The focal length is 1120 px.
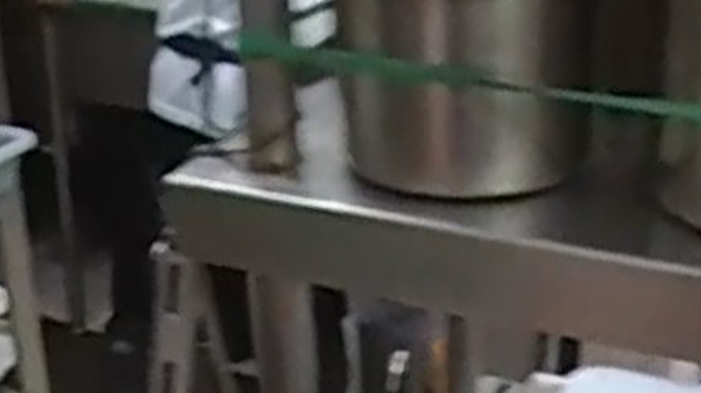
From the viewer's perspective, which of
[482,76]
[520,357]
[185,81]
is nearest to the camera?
[482,76]

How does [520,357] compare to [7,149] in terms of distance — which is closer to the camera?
[520,357]

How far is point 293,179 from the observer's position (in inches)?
19.03

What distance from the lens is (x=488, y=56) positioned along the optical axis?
0.43 meters

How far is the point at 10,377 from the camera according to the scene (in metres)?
1.52

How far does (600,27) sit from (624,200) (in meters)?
0.07

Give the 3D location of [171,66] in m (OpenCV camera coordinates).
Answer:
(-0.313, -0.228, 1.937)

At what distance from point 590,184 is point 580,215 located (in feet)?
0.04

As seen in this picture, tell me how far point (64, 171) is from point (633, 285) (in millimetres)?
1763

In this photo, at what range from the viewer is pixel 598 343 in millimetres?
1115

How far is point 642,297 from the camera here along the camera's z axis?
1.10 metres

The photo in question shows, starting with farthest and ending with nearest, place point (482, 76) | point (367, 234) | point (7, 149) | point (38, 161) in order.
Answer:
point (38, 161) → point (7, 149) → point (367, 234) → point (482, 76)

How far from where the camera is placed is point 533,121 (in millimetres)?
441

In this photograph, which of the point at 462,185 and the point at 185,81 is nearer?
the point at 462,185

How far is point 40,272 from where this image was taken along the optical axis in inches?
110.43

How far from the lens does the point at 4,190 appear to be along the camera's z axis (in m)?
1.29

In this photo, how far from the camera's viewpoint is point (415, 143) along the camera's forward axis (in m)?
0.45

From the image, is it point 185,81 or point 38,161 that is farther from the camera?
point 38,161

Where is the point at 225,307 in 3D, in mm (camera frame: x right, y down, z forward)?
(-61, 53, 540)

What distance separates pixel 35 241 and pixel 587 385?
2.04 meters

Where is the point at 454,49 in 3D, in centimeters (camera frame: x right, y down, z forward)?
(3.9, -5.6, 42.7)

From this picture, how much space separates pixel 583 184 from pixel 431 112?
7.1 centimetres

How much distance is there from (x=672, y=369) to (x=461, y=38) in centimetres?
76.6
